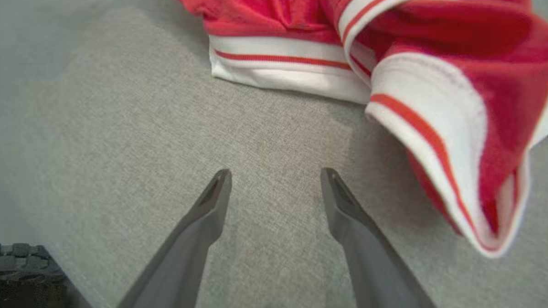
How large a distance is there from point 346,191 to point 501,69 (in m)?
0.057

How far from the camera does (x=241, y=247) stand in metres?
0.110

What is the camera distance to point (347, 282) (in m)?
0.100

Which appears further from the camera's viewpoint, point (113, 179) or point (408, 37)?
point (113, 179)

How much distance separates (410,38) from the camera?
0.088m

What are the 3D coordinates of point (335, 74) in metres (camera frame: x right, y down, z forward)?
(0.037, -0.047, 0.135)

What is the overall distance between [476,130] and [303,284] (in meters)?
0.088

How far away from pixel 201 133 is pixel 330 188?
8.7 centimetres

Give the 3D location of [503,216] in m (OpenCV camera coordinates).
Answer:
(0.072, 0.020, 0.069)

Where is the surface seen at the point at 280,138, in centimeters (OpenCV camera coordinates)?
(0.4, -0.9, 13.4)

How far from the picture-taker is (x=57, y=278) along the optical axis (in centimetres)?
11.4

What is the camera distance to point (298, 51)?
0.132 m

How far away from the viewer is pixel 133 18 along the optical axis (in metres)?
0.208

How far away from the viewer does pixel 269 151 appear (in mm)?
131

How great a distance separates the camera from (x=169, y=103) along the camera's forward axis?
15.2 centimetres

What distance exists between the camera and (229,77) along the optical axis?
0.154 metres

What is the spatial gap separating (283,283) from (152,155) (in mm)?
105

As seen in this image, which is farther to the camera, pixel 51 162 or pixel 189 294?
pixel 51 162

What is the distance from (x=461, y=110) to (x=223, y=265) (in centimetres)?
11.1

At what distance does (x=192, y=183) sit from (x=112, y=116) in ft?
0.276

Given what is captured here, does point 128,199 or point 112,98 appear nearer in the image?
point 128,199

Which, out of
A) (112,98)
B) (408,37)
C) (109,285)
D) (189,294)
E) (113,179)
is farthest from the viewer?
(112,98)

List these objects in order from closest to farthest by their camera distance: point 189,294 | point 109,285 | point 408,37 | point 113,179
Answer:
point 189,294 → point 408,37 → point 109,285 → point 113,179
